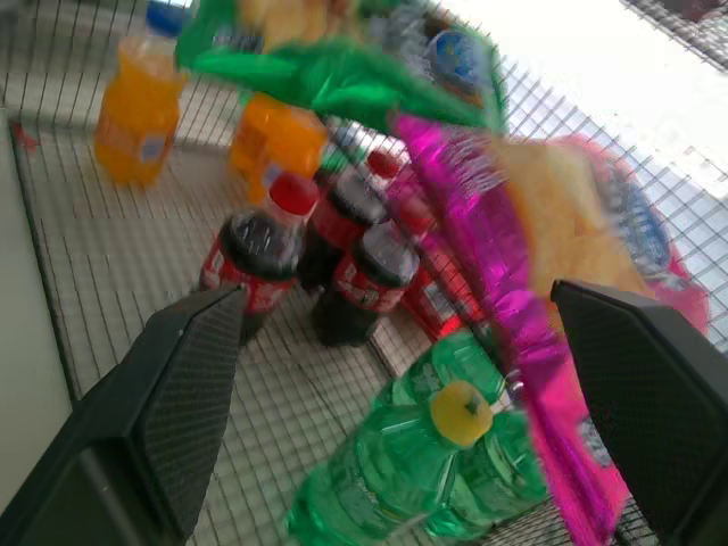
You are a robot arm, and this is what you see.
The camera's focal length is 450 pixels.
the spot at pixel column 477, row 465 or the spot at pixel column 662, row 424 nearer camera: The spot at pixel column 662, row 424.
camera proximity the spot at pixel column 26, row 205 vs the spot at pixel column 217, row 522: The spot at pixel column 217, row 522.
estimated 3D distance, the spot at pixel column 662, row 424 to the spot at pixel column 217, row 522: 28.1 centimetres.
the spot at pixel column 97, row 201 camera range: 39.6 centimetres.
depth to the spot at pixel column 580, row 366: 9.2 centimetres.
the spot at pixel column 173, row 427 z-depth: 6.4 centimetres.
